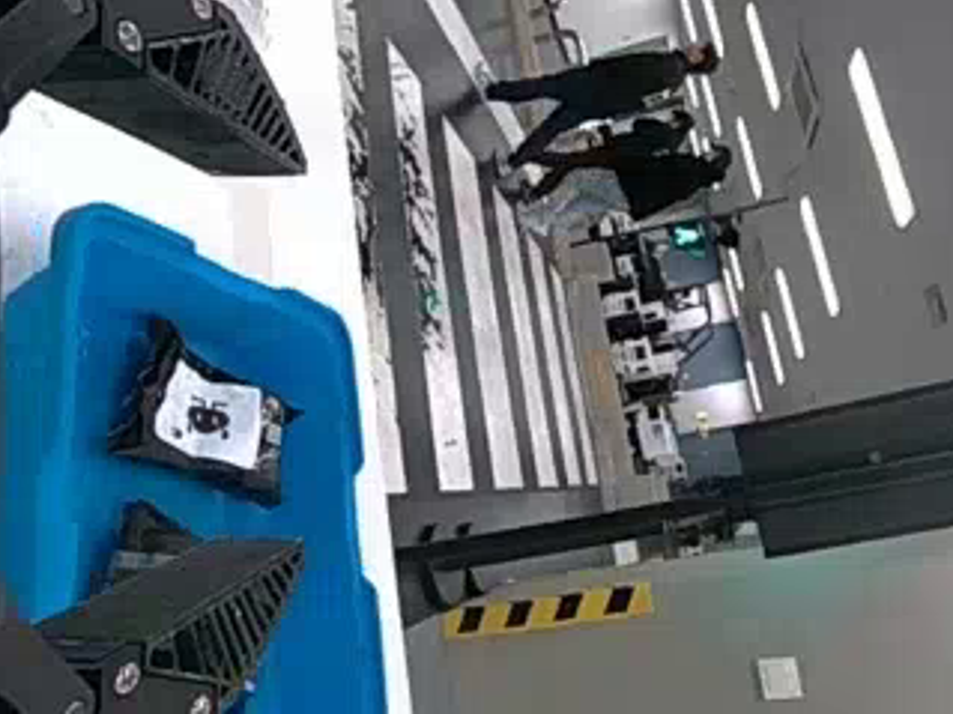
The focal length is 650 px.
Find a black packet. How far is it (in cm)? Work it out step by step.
Pixel: (204, 422)
Endpoints: (134, 384), (281, 436)
Size in pixels = √((281 - 134)² + (436 - 384)²) = 156 px
Real size ≈ 9.2 cm
Distance = focal length × real size / size in pixels = 650 × 9.2 / 156 = 38.3 cm
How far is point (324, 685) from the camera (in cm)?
43.4
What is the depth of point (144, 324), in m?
0.397
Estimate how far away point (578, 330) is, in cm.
736.1
